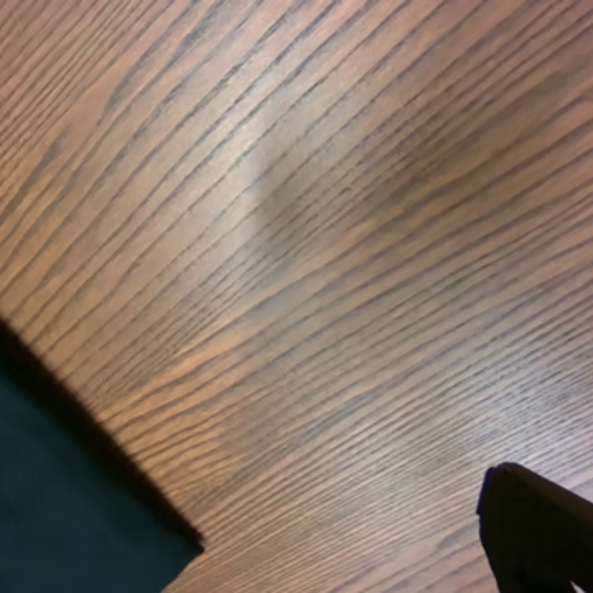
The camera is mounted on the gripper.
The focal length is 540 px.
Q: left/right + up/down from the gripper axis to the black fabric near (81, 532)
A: left: 8.7 centimetres, then down: 18.5 centimetres
